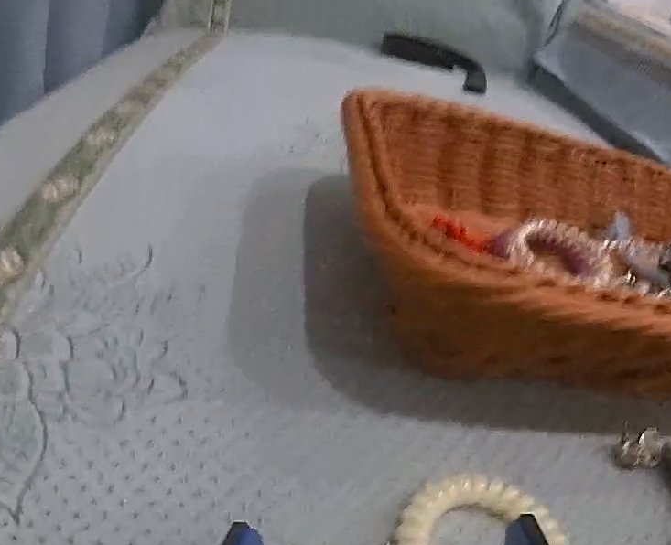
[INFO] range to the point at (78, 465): 5.9 in.
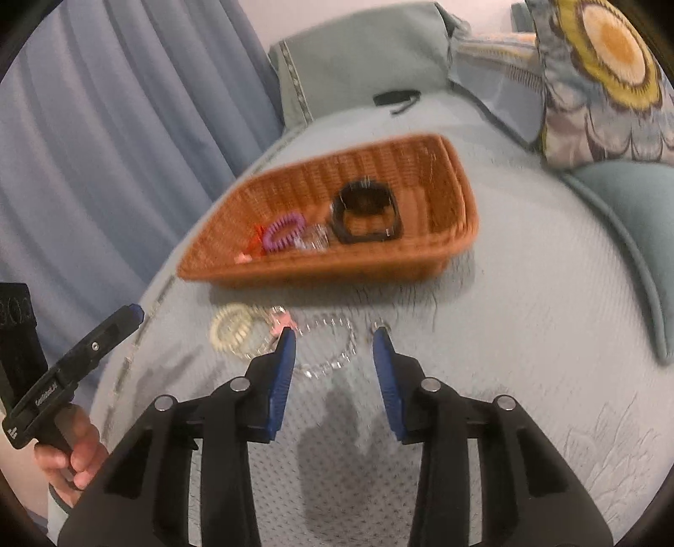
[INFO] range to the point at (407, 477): 4.4 in.
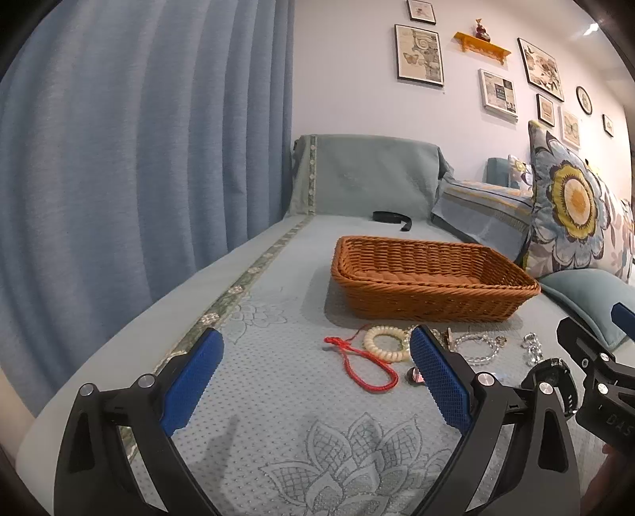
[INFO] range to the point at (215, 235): 26.6 in.
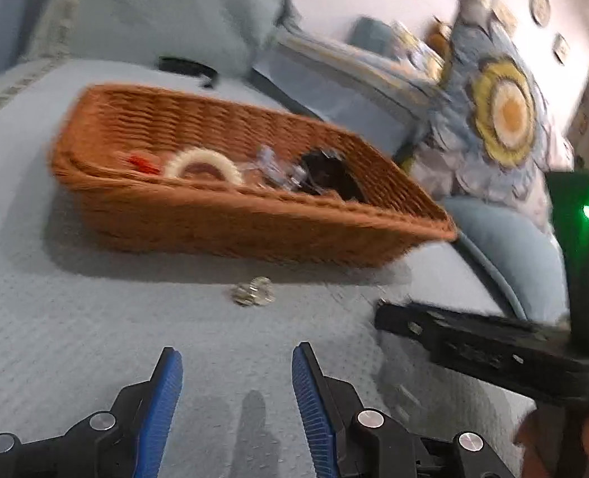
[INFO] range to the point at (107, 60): 32.9 in.
